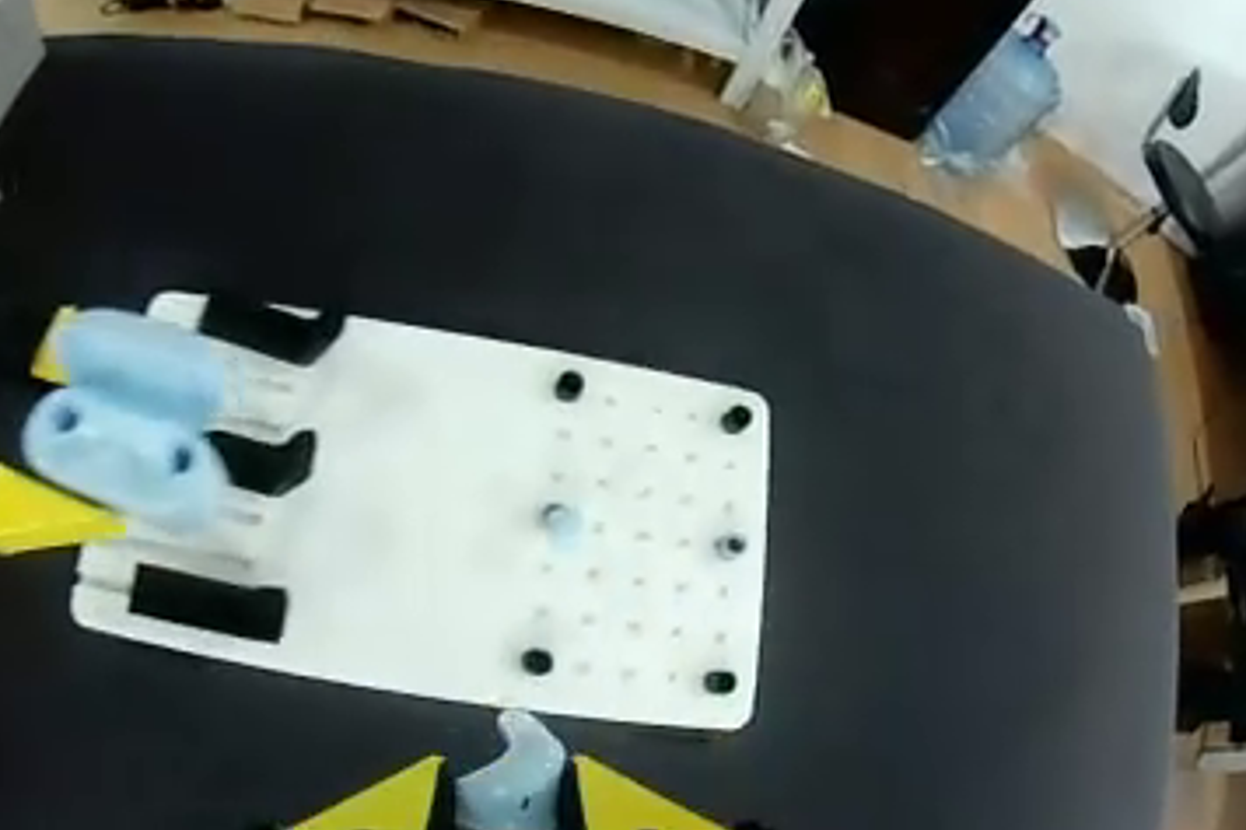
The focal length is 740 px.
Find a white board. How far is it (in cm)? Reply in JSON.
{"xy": [414, 558], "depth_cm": 30.0}
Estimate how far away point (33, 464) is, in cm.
14.6
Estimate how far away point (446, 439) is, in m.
0.315
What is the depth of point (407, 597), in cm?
29.6
